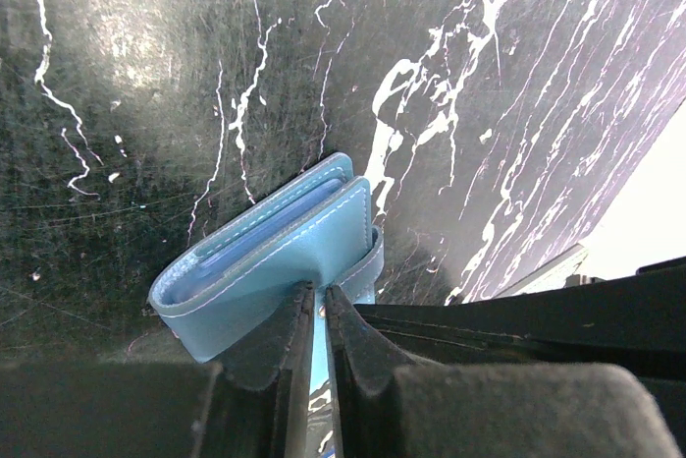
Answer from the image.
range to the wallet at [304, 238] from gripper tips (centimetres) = 2.6
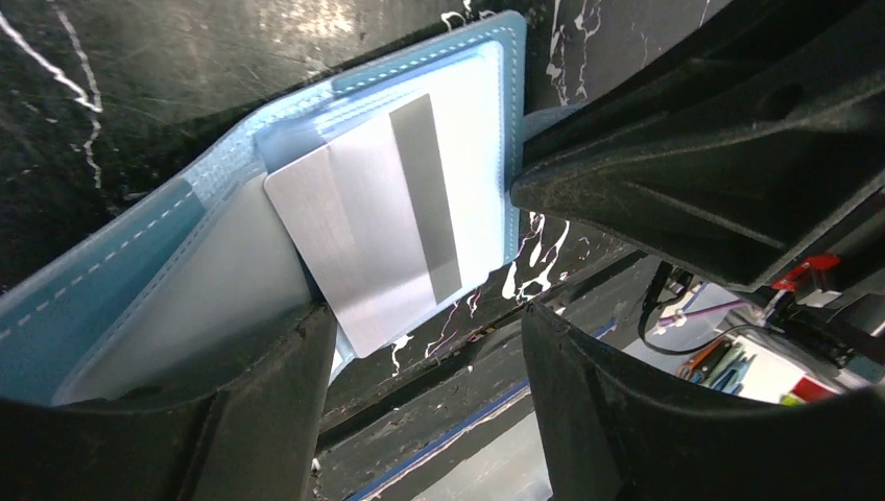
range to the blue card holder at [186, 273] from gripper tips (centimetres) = 7.3
